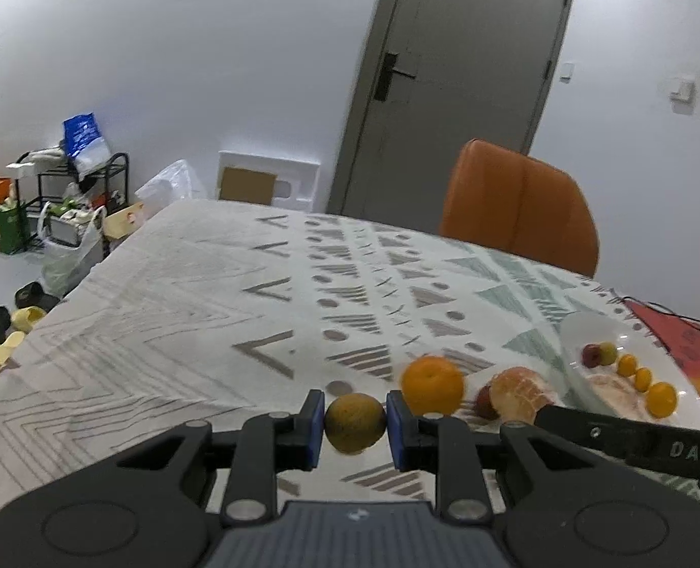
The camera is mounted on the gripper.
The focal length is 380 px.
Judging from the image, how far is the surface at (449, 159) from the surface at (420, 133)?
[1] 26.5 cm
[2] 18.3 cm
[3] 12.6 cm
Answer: 2
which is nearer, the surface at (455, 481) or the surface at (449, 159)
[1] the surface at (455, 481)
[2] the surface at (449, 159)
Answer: 1
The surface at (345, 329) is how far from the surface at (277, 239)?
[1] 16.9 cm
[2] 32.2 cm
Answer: 1
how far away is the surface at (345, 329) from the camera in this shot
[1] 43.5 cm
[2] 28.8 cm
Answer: 2
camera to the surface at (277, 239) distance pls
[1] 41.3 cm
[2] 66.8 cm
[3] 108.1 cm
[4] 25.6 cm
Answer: 1
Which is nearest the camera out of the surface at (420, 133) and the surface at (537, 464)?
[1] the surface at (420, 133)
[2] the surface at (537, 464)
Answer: 2
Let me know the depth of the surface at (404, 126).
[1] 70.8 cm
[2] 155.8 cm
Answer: 2
